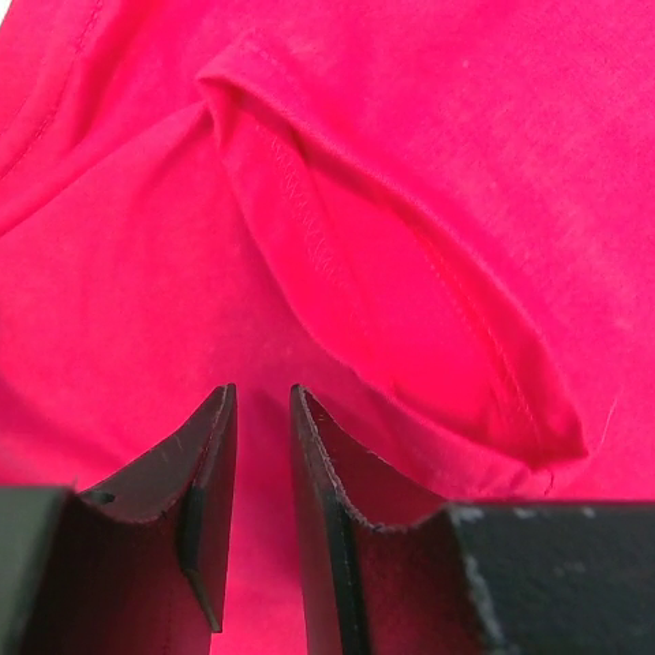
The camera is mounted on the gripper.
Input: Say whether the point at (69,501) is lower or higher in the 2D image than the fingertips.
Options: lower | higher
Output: lower
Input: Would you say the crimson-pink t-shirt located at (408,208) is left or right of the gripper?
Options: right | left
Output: right
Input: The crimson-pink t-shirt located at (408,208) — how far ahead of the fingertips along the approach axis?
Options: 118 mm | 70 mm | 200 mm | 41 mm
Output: 41 mm
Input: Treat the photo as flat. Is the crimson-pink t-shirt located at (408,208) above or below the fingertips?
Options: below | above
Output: above
